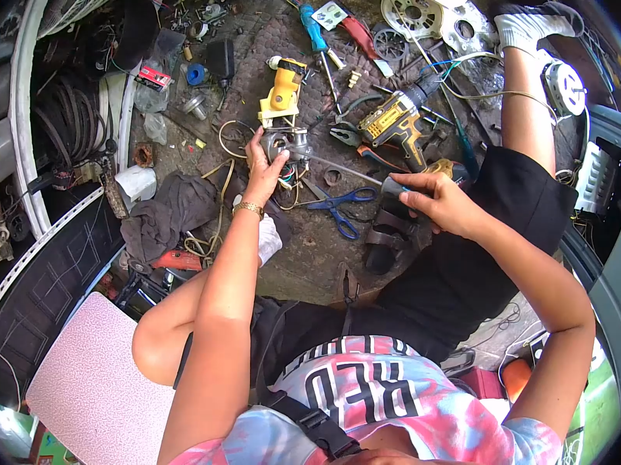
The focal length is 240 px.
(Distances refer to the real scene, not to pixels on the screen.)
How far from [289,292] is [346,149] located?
1.709 ft

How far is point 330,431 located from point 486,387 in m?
1.25

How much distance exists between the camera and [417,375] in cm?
20.3

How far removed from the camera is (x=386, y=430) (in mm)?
155

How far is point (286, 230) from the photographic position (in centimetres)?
60.1

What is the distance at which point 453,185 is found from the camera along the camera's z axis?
0.853 ft

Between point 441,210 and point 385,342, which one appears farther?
point 385,342

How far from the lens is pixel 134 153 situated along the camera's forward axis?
1.862 feet

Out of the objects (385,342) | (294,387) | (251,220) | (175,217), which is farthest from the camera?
(175,217)

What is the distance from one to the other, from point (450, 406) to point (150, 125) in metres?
0.81

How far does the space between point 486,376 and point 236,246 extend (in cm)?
137.7

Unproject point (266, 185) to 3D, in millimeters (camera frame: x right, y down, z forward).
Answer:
(-80, -85, 421)

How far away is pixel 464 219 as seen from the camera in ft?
0.79

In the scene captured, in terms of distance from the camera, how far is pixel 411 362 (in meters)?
0.22

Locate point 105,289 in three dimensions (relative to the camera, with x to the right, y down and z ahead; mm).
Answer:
(-1575, 444, 1309)

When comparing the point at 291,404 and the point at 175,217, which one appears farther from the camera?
the point at 175,217

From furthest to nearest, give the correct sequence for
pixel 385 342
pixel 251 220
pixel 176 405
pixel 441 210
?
pixel 251 220
pixel 385 342
pixel 441 210
pixel 176 405

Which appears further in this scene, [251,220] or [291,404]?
[251,220]

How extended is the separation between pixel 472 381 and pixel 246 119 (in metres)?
1.43

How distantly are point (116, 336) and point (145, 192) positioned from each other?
0.48 m

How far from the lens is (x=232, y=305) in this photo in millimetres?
311

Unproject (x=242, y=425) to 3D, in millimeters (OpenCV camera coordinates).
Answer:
(-60, 177, 160)

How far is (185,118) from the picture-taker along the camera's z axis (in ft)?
1.66
